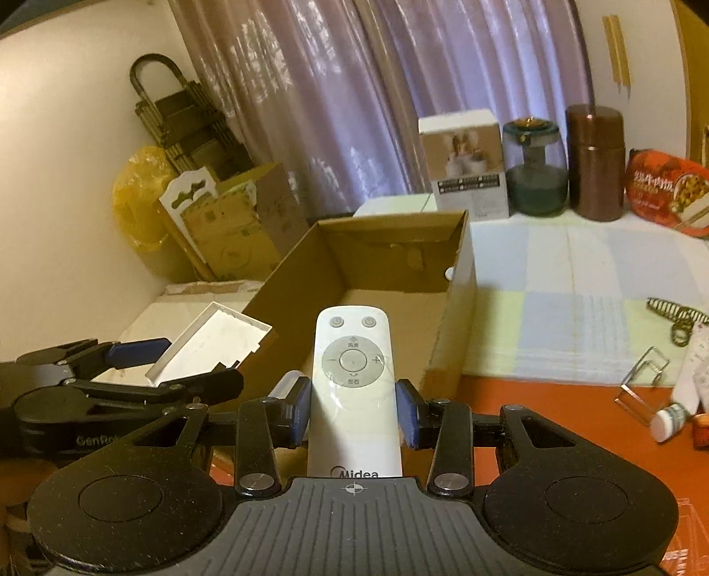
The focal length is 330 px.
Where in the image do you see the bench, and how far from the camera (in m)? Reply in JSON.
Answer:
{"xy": [554, 310], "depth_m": 0.366}

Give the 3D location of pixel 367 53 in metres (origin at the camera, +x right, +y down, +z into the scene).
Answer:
(0.055, -1.077, 1.112)

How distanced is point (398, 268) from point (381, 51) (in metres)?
1.155

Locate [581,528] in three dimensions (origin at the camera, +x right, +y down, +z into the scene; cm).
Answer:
(3.9, 3.8, 3.7)

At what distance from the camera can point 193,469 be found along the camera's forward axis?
0.185ft

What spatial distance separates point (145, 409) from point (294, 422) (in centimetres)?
7.6

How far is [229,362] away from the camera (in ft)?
0.674

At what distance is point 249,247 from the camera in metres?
1.183

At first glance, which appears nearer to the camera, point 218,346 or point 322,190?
point 218,346

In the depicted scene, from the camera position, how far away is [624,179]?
0.401m

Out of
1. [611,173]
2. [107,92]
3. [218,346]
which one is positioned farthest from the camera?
[107,92]

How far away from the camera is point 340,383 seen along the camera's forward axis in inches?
5.45

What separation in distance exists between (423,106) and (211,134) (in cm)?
117.4

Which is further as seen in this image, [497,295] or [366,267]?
[366,267]

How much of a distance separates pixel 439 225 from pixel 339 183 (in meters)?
1.458

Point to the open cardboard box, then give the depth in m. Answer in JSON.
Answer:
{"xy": [448, 337], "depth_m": 0.265}

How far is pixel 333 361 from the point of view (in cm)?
14.7

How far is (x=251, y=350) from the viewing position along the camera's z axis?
0.204 metres

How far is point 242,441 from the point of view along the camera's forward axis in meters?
0.071
